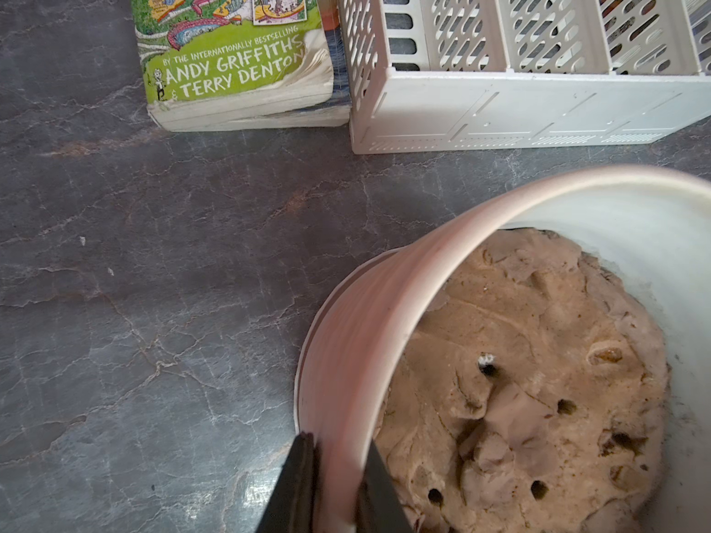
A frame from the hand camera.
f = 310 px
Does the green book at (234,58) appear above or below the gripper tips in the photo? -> In the photo, the green book at (234,58) is above the gripper tips.
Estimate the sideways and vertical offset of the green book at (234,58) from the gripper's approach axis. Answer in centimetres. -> The gripper should go 6.9 cm to the left and 11.6 cm up.
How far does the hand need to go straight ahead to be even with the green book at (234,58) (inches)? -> Estimated 7.6 in.
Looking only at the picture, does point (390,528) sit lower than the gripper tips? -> Yes.
